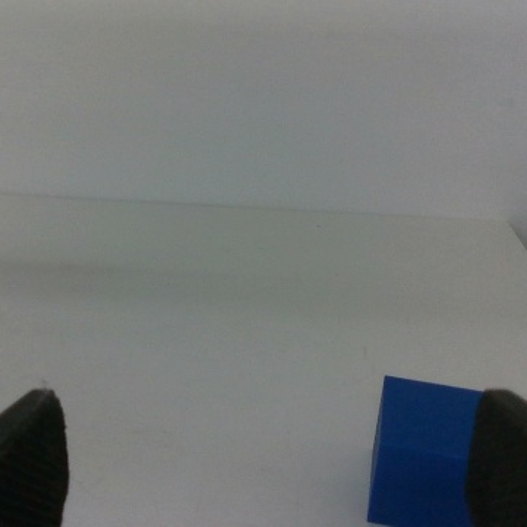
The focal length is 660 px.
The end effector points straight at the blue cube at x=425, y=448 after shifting 3.0 in right and 3.8 in down.
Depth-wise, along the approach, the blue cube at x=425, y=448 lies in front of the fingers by 5.3 in.
